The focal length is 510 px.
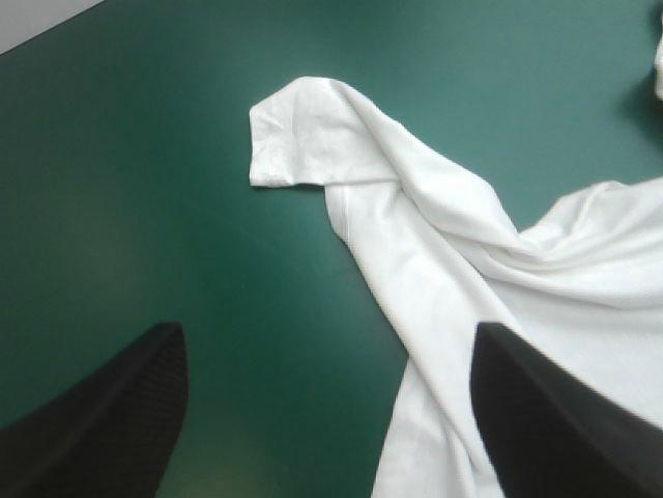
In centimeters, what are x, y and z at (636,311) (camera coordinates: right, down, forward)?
(19.9, 5.7, 33.3)

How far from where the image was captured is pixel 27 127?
17.22 inches

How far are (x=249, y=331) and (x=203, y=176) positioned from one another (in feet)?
0.414

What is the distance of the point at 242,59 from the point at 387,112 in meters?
0.129

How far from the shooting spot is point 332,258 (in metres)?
0.373

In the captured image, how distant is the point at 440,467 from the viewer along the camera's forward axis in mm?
299

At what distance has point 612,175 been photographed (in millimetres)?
354

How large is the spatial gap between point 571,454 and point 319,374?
11.46 inches

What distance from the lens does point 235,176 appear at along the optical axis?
399mm

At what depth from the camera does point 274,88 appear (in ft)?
1.349

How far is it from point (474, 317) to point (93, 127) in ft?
1.101

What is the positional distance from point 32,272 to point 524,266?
36.9 cm

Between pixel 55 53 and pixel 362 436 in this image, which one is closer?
pixel 362 436

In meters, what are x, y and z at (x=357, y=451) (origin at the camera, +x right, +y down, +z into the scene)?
(0.020, 0.151, 0.340)

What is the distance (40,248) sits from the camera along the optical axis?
1.345ft

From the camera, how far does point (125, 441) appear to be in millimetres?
88

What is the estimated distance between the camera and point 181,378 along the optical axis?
0.115 metres

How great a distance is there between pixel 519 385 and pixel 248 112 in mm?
352

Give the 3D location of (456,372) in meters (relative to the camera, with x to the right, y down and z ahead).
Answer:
(0.077, 0.089, 0.307)
